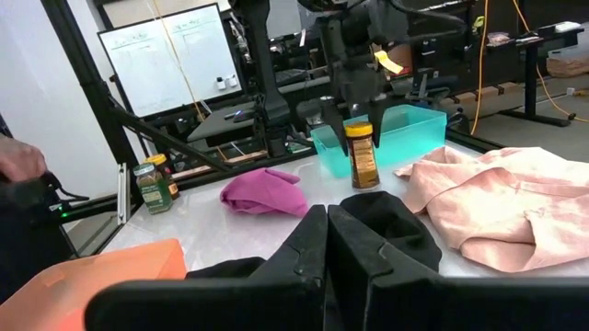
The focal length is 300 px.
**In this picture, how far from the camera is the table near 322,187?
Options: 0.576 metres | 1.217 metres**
0.576 metres

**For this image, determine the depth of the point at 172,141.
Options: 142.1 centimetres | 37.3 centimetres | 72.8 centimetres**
72.8 centimetres

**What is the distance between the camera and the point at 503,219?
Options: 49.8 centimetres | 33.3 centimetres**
33.3 centimetres

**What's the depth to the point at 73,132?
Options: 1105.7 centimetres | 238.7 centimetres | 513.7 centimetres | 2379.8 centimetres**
238.7 centimetres

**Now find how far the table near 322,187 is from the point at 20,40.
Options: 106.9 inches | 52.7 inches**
106.9 inches

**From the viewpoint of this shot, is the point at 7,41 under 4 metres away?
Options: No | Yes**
Yes

